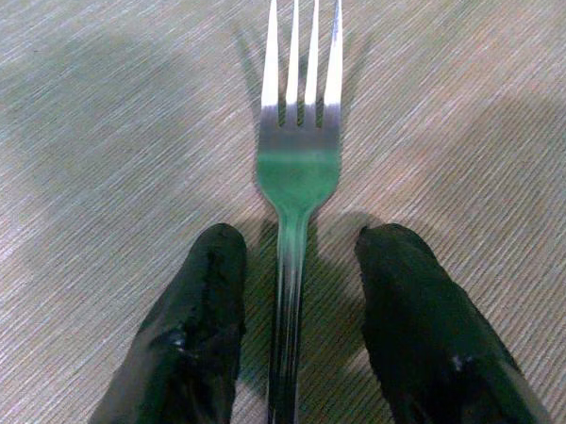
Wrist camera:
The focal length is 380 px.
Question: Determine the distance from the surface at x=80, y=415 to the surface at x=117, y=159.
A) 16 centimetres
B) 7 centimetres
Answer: B) 7 centimetres

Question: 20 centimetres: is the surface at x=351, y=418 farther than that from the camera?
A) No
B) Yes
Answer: A) No

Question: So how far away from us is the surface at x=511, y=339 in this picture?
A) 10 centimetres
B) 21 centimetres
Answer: A) 10 centimetres

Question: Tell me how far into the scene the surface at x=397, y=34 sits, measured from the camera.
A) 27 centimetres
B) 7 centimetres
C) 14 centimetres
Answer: C) 14 centimetres

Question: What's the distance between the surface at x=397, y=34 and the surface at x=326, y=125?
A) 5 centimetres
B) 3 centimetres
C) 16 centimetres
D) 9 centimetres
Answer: A) 5 centimetres

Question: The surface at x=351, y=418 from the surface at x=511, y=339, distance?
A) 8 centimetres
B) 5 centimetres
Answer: B) 5 centimetres

